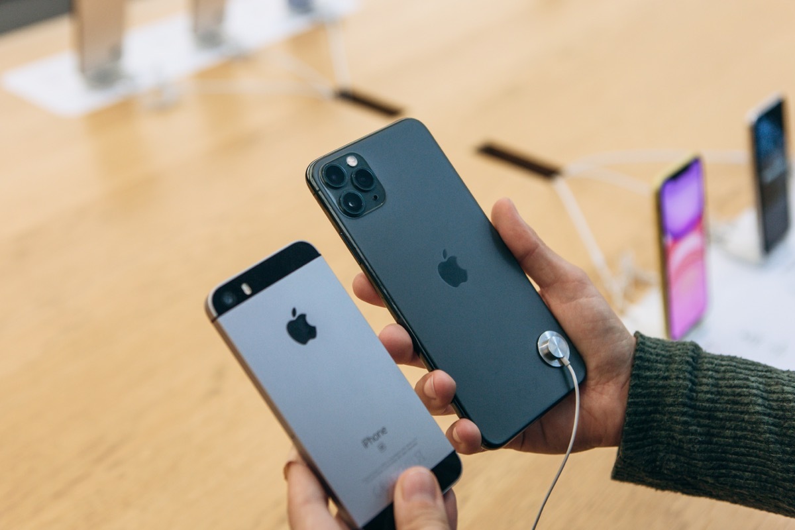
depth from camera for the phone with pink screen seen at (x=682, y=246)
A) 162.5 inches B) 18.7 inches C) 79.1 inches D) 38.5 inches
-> D)
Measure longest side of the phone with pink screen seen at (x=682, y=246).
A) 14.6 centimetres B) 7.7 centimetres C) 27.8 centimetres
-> A)
